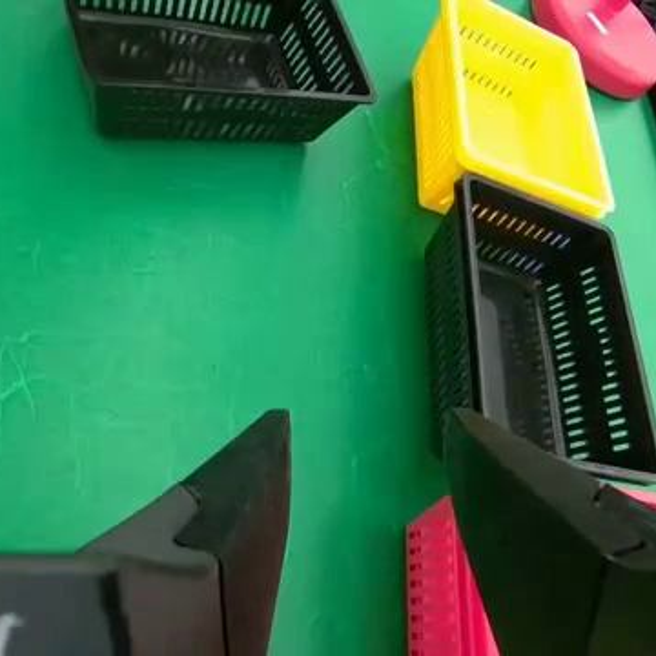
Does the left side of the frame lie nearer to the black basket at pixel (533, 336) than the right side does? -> no
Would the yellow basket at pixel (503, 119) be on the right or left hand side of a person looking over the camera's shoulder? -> right
